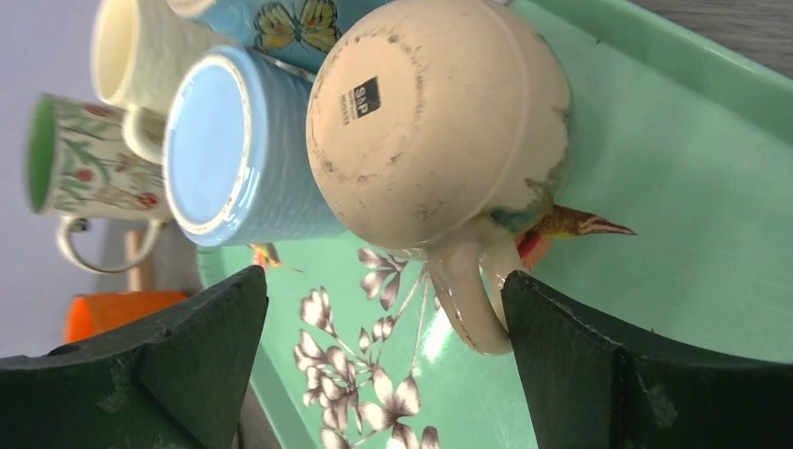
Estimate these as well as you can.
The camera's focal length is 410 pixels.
**Question:** the spot where the small black square label at (x=362, y=98) is: what camera-relative move (left/right, up/down, forward/back) gets the cream mug at (x=449, y=139) there? In inches, please. Count right and down and forward as positive. Format: JSON
**Answer:** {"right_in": -1.0, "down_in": -0.6, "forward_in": 0.6}

**Question:** Image-frame direction for moving the green tray at (x=673, y=234) into line with the gripper: left or right? Format: JSON
**Answer:** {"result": "left"}

**Question:** Picture-wise, does getting the green tray at (x=673, y=234) to the small black square label at (x=362, y=98) require moving it down or up? Format: JSON
**Answer:** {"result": "up"}

**Question:** Would a 1 inch forward shift leave the gripper's fingertips beyond the green tray at (x=673, y=234)? Format: JSON
**Answer:** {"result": true}

